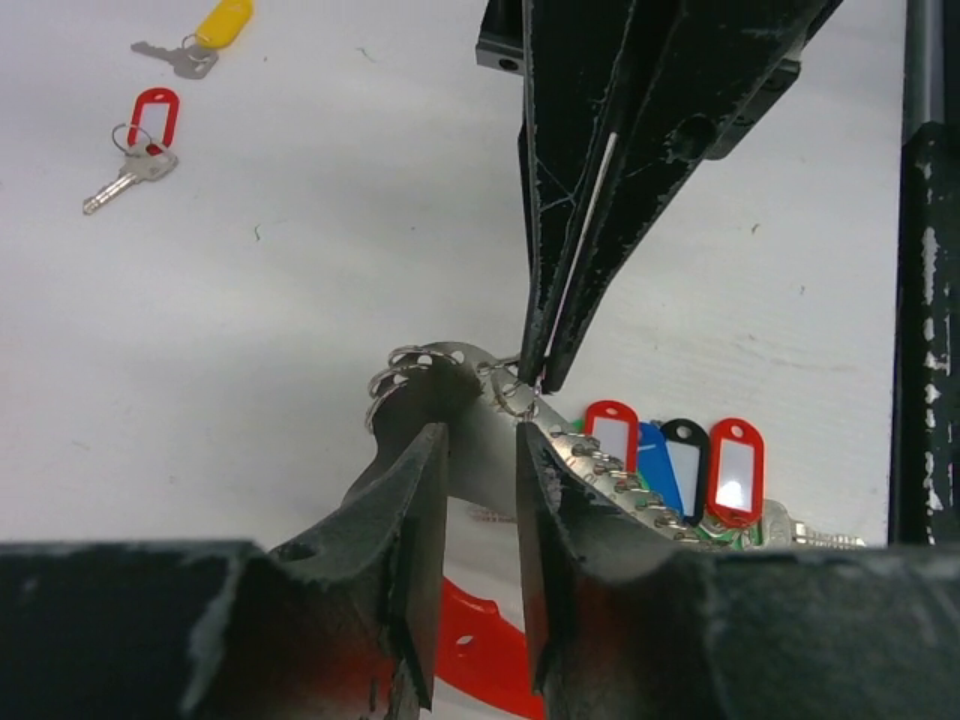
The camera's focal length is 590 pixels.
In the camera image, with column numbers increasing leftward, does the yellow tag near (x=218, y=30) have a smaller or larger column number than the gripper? Larger.
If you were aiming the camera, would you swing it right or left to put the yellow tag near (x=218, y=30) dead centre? Left.
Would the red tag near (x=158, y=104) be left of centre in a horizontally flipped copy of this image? No.
